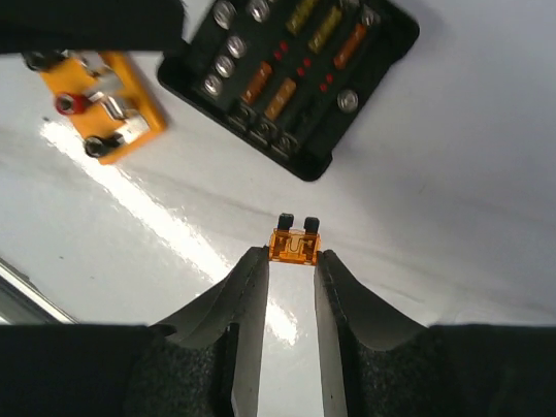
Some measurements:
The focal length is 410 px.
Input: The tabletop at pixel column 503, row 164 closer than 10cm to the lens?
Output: no
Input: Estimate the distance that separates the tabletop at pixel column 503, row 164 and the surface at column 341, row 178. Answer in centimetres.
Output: 8.9cm
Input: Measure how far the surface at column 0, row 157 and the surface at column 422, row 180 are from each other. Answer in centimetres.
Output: 22.8cm
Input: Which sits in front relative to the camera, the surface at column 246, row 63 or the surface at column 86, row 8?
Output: the surface at column 86, row 8
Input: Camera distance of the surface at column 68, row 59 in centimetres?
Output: 19.5cm
